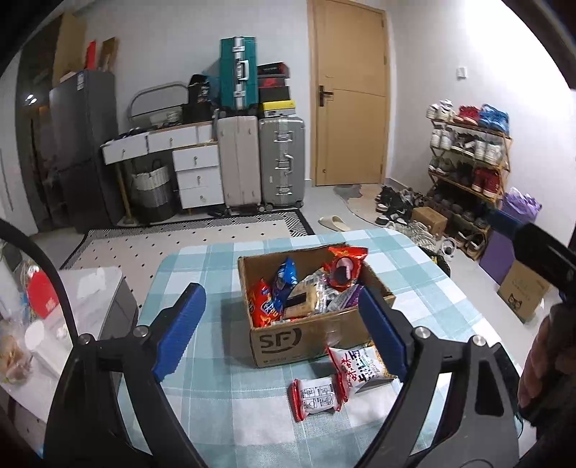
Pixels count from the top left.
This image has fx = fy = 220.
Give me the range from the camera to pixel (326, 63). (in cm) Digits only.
209.8
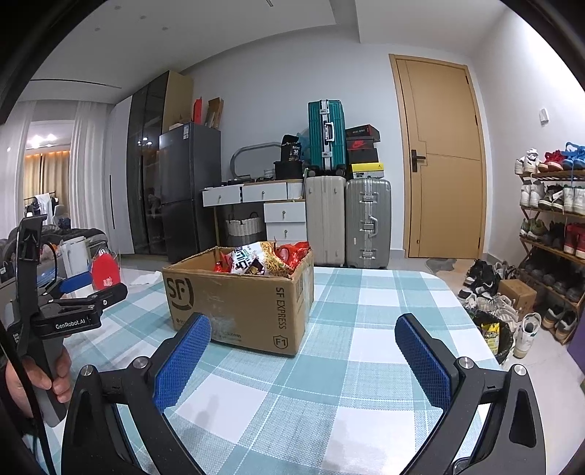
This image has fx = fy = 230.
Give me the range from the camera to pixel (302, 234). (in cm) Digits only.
199.9
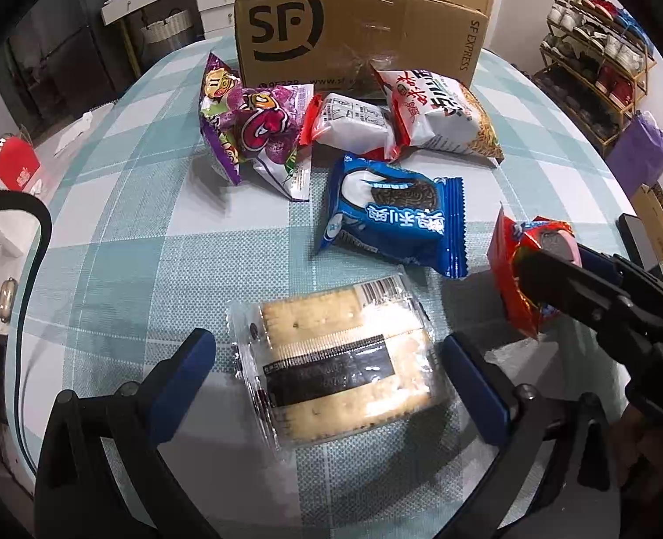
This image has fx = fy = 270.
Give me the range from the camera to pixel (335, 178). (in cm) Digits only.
16.0
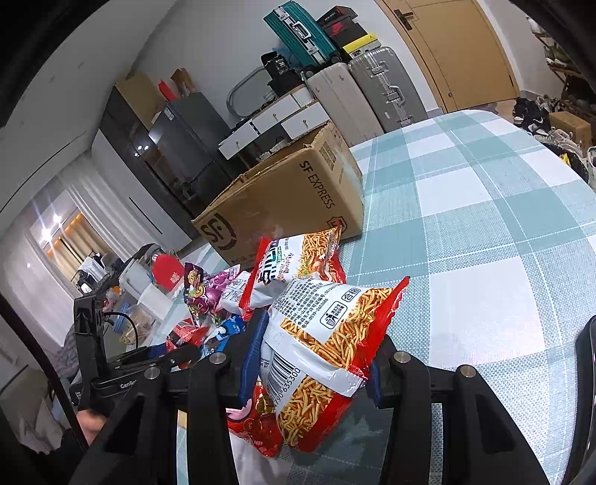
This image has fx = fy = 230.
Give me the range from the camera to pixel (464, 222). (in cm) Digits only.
17.6
